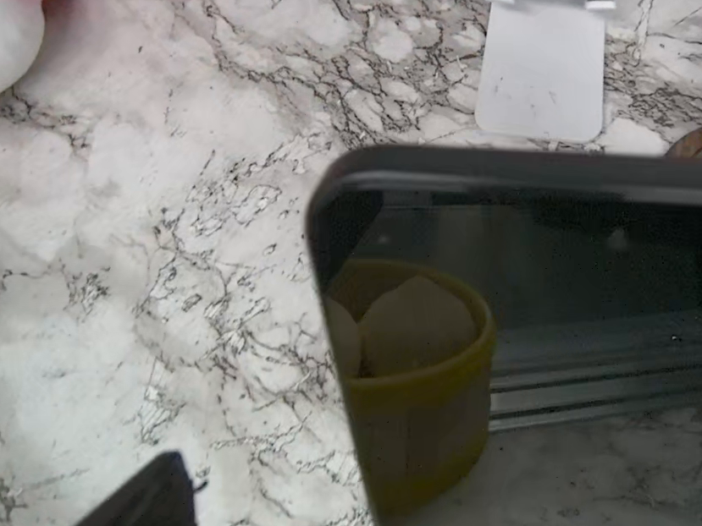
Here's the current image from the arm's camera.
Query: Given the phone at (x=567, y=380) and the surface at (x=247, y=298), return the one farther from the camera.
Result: surface at (x=247, y=298)
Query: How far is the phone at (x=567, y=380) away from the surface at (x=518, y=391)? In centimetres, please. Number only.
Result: 0.8
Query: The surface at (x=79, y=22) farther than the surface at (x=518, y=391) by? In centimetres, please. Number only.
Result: 28.2
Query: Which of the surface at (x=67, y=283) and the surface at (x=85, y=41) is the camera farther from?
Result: surface at (x=85, y=41)
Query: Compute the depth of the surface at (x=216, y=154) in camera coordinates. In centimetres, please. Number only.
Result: 31.7
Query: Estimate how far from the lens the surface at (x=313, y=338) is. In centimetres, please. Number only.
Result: 27.1
